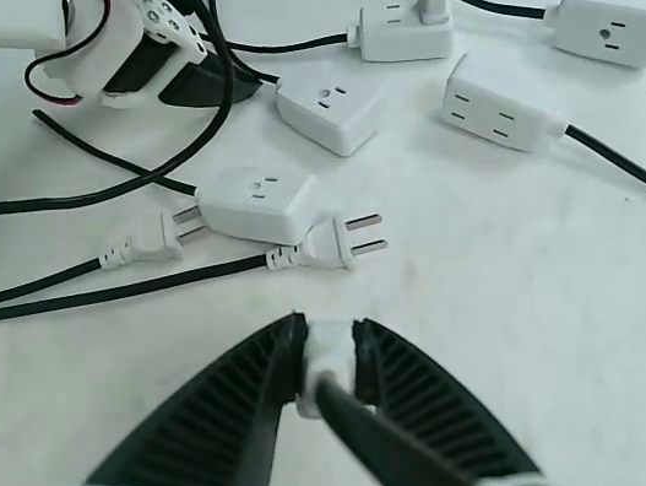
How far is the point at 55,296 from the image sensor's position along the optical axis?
24.8cm

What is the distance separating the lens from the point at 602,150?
23.0 centimetres

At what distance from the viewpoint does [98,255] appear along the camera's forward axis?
0.254 m

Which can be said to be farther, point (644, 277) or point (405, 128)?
point (405, 128)

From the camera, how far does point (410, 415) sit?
97mm

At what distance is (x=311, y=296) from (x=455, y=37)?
156 mm

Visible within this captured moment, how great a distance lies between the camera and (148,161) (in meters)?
0.279

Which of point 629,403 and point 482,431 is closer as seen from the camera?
point 482,431

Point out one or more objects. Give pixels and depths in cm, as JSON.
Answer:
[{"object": "square socket", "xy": [330, 108], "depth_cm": 25.9}, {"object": "long socket", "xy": [500, 108], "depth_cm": 24.0}, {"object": "loose two-prong plug", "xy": [338, 247], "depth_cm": 23.0}]

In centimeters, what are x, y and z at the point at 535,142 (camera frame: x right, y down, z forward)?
(9.2, -4.3, 24.0)

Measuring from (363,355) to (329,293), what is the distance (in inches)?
4.30

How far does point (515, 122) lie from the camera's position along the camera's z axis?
239 millimetres

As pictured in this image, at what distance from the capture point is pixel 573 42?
0.849 ft

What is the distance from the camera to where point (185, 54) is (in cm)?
25.3

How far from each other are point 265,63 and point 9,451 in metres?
0.215

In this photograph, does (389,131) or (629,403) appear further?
(389,131)

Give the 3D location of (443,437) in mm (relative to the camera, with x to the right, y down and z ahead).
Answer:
(20, 32, 91)

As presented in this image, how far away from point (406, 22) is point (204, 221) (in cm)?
13.3
